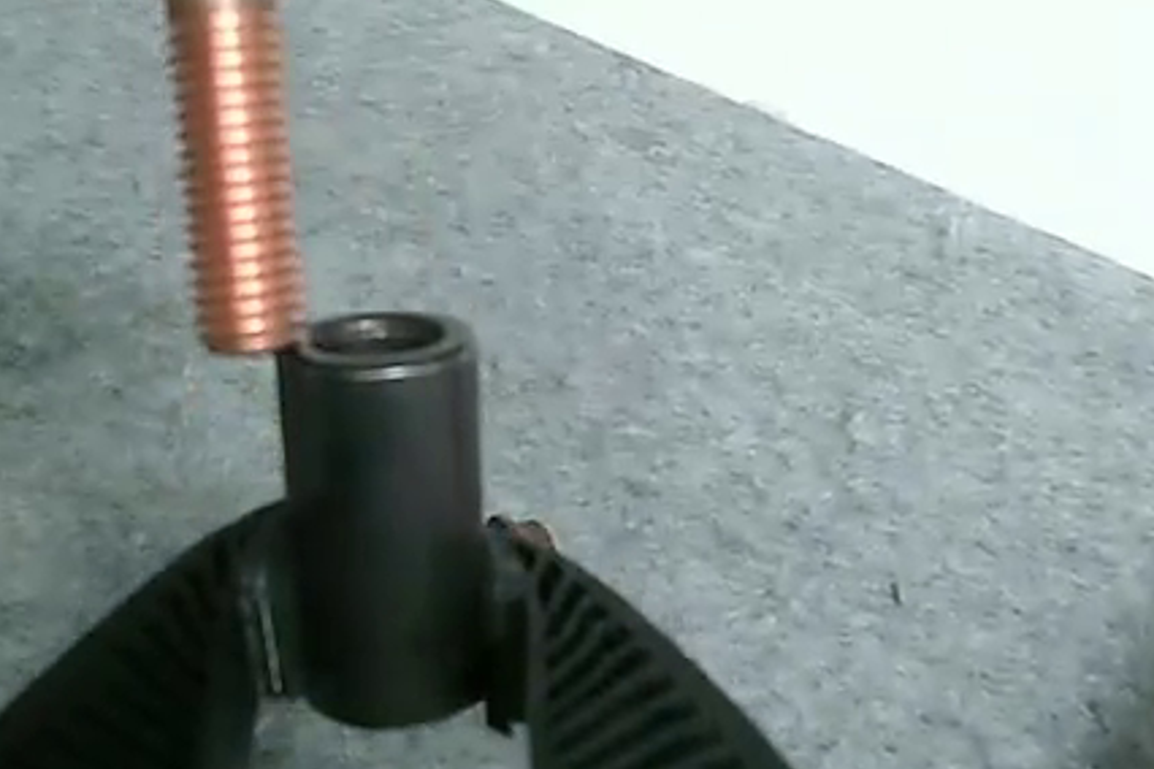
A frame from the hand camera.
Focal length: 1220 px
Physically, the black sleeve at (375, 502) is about 40 mm in length.
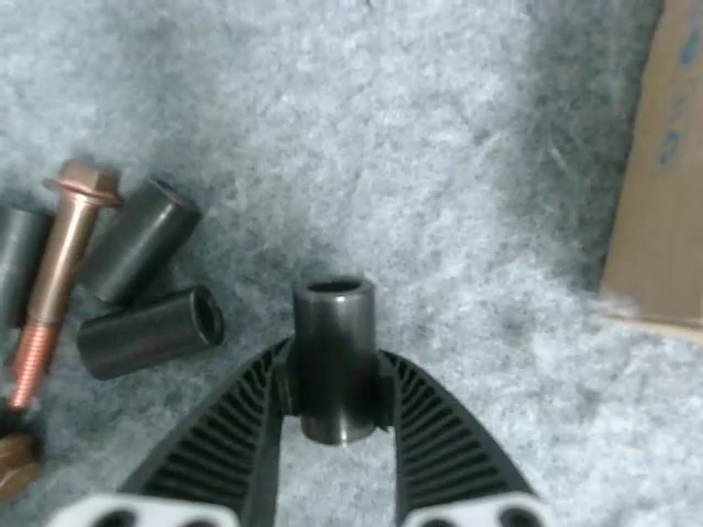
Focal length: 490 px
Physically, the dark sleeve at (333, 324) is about 42 mm in length.
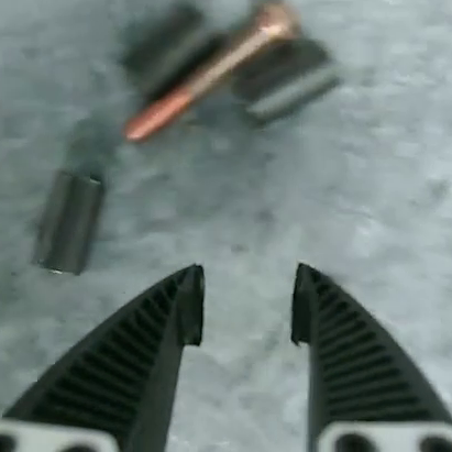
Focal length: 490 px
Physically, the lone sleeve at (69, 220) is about 36 mm in length.
